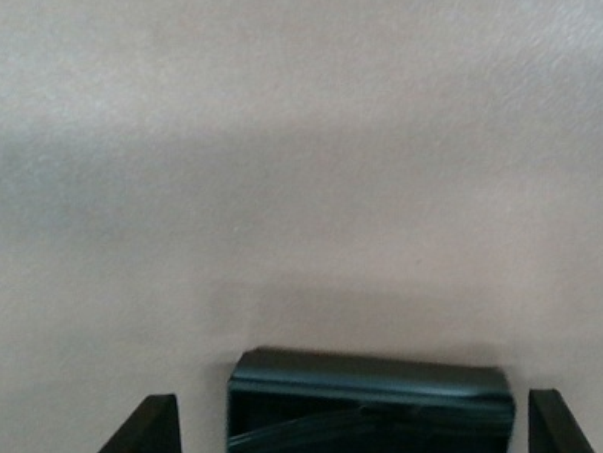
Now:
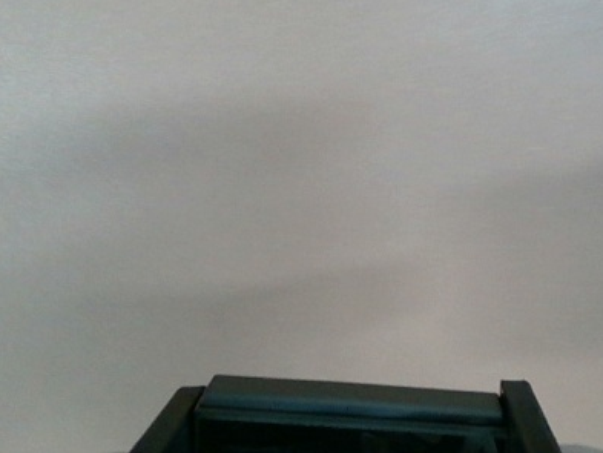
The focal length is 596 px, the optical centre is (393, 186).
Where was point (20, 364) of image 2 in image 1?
[115, 363]
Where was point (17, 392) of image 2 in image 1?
[100, 417]
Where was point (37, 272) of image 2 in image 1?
[182, 180]
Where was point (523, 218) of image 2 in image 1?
out of view
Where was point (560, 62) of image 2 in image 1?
out of view
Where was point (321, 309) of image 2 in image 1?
out of view
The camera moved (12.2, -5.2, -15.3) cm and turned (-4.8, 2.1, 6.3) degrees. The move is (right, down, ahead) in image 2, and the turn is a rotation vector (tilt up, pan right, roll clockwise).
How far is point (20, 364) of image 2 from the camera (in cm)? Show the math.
Same point in image 1: (115, 363)
Lens distortion: small
Corrected for the turn = (115, 363) rotated by (4.8, -2.1, -6.3) degrees = (113, 343)
Disparity in x = 113 − 20 = 93 px
Pixels from centre = 113 − 393 = -280 px
Depth = (focal length × move right − pixels from centre × move ahead) / disparity = (596 × 12.2 − (-280) × (-15.3)) / 93 = (7271.2 − 4284) / 93 = 2987.2 / 93 = 32.1 cm
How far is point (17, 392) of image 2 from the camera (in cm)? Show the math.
Same point in image 1: (100, 417)
Lens distortion: small
Corrected for the turn = (100, 417) rotated by (4.8, -2.1, -6.3) degrees = (106, 396)
Disparity in x = 106 − 17 = 89 px
Pixels from centre = 106 − 393 = -287 px
Depth = (focal length × move right − pixels from centre × move ahead) / disparity = (596 × 12.2 − (-287) × (-15.3)) / 89 = (7271.2 − 4391.1) / 89 = 2880.1 / 89 = 32.4 cm
